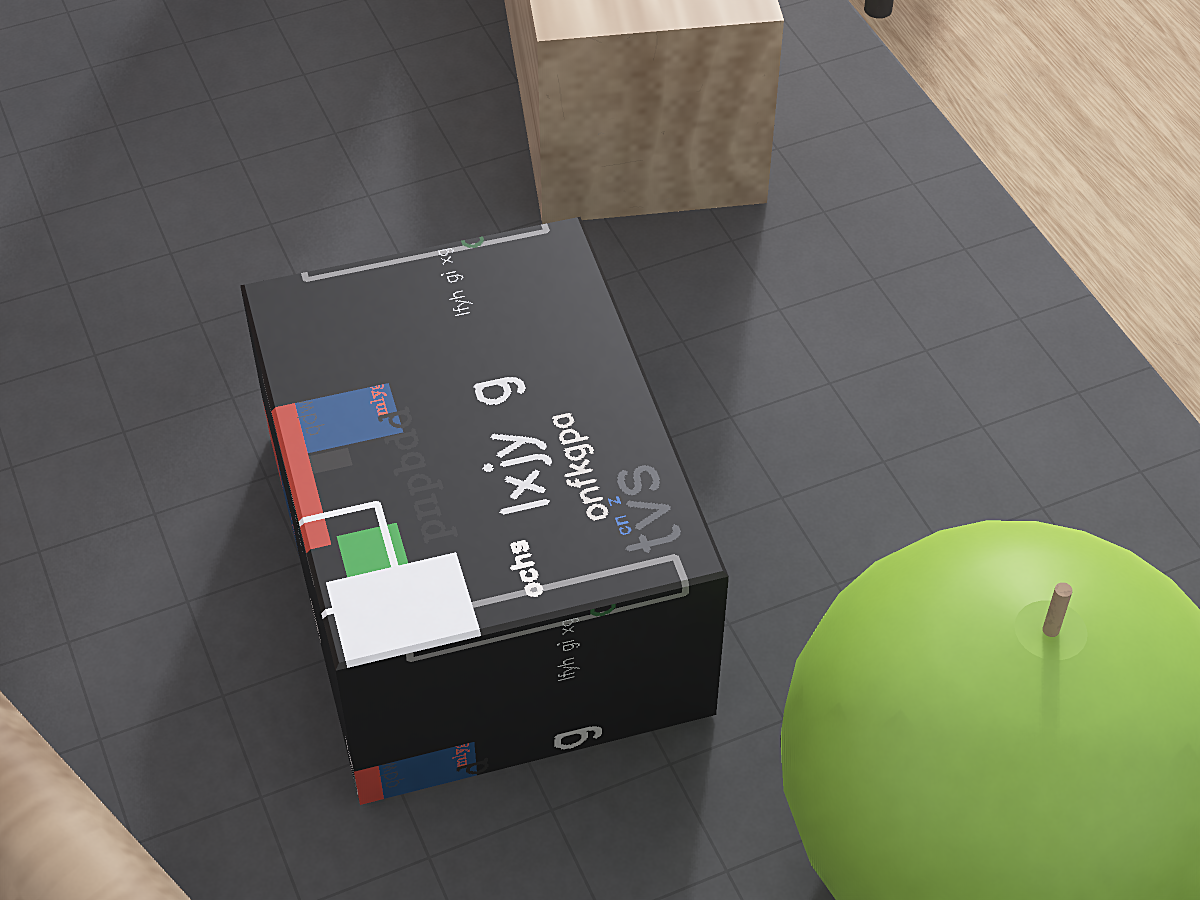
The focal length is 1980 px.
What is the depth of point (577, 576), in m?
0.324
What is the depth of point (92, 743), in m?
0.355
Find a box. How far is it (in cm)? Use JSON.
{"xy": [485, 507], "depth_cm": 33.3}
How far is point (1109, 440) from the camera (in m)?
0.401
